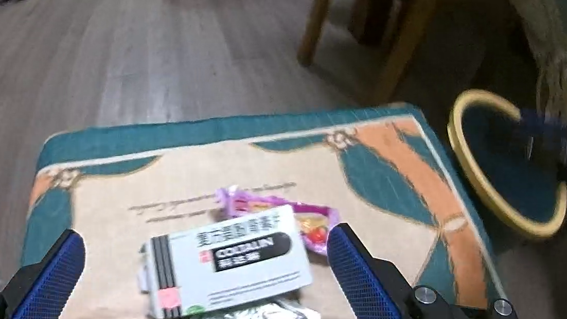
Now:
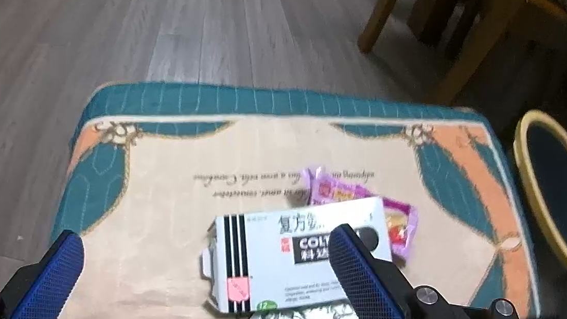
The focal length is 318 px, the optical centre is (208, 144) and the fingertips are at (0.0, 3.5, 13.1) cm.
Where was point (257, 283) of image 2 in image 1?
[184, 291]
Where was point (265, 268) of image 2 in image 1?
[190, 278]
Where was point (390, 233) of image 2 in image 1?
[310, 235]
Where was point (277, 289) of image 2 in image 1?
[202, 295]
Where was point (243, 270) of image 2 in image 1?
[172, 282]
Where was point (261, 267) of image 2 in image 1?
[186, 277]
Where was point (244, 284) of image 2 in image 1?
[174, 294]
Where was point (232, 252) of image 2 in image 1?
[161, 268]
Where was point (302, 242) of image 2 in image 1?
[219, 252]
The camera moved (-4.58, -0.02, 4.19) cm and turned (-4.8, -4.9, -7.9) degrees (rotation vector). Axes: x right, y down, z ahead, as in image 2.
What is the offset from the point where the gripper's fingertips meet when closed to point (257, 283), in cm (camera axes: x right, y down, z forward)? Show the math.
Same point in image 1: (184, 291)
Lens distortion: too large to triangulate
Depth by eye ≈ 19.7 cm
Right of the camera ≈ 3.3 cm
Down from the camera ≈ 9.3 cm
From the fingertips = (right, down, depth) - fingertips = (3.3, 9.3, 19.7) - (0.0, 3.5, 13.1) = (3.3, 5.8, 6.6) cm
If I closed now, would that point be between the fingertips? no
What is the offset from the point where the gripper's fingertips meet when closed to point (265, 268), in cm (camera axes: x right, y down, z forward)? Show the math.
Same point in image 1: (190, 278)
Lens distortion: too large to triangulate
Depth by eye ≈ 20.0 cm
Right of the camera ≈ 3.8 cm
Down from the camera ≈ 8.4 cm
From the fingertips = (right, down, depth) - fingertips = (3.8, 8.4, 20.0) - (0.0, 3.5, 13.1) = (3.8, 4.9, 6.9) cm
If I closed now, would that point be between the fingertips? no
